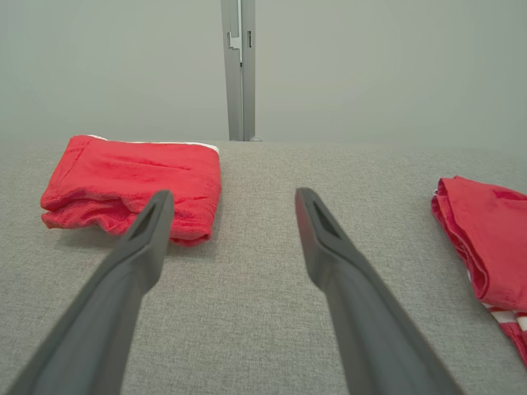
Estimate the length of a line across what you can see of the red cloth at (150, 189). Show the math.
Real size: about 16.2 cm
Endpoints: (51, 176), (218, 198)
Size in the image = sqrt((218 - 51)^2 + (198 - 176)^2) = 168 px
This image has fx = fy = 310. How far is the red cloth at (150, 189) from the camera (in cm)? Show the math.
Distance from the camera = focal length * real size / size in the image = 310 * 16.2 / 168 = 29.9 cm
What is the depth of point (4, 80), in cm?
87.4
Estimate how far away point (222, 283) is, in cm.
24.8
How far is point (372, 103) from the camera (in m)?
0.717
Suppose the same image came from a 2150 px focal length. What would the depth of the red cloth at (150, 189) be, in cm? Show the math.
Distance from the camera = focal length * real size / size in the image = 2150 * 16.2 / 168 = 207.3 cm
